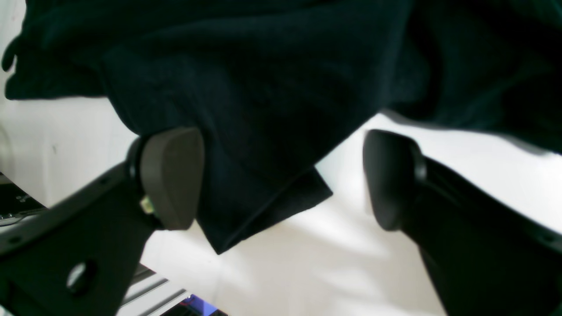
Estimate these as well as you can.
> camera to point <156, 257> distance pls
22.5 cm
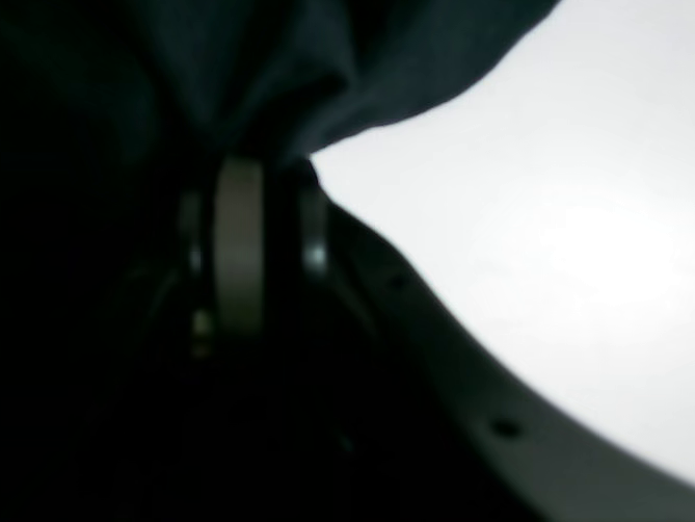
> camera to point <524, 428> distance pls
6.2 cm
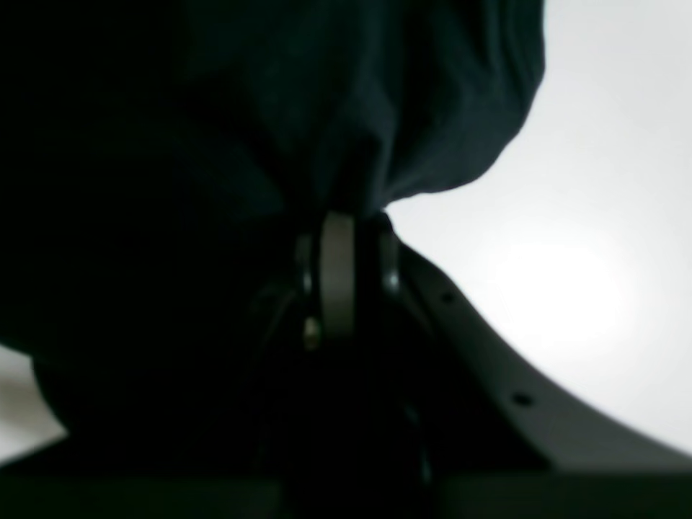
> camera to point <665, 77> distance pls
18.9 cm
